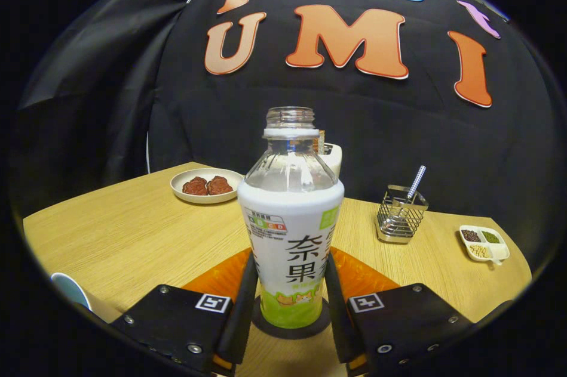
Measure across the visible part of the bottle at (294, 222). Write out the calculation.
Physical span ~ 4.5 cm
Endpoints: (243, 215), (335, 228)
Span in pixels = sqrt((335 - 243)**2 + (228 - 215)**2) = 93 px
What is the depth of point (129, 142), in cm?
68.3
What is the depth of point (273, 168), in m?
0.09
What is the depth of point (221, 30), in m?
0.52
